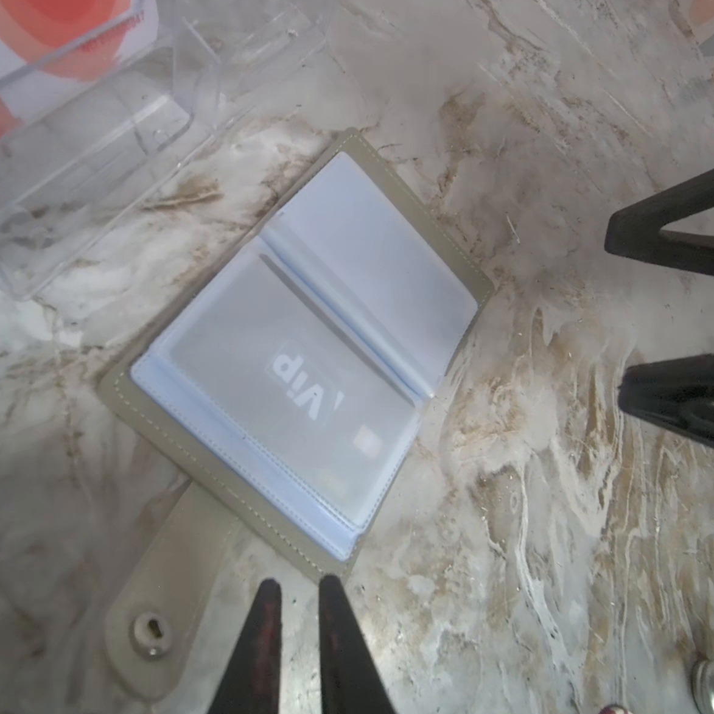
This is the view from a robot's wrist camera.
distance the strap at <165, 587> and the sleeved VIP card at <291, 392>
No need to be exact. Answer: roughly 7 centimeters
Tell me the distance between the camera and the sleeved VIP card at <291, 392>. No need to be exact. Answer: roughly 16 centimeters
